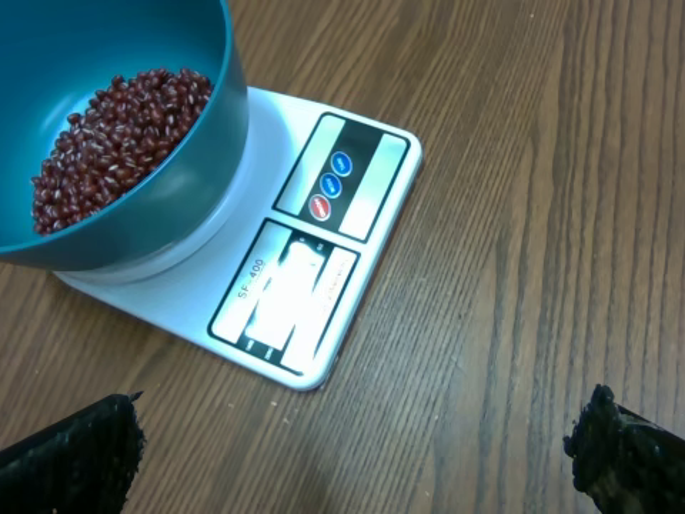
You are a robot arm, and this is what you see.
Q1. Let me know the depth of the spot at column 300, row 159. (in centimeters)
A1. 26.2 cm

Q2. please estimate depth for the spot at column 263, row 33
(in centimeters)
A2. 34.0 cm

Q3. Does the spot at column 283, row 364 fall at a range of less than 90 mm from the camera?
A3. no

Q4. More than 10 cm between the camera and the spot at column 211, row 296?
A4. yes

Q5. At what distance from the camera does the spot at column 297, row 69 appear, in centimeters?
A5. 31.9 cm

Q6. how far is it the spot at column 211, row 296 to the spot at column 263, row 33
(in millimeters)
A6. 208 mm

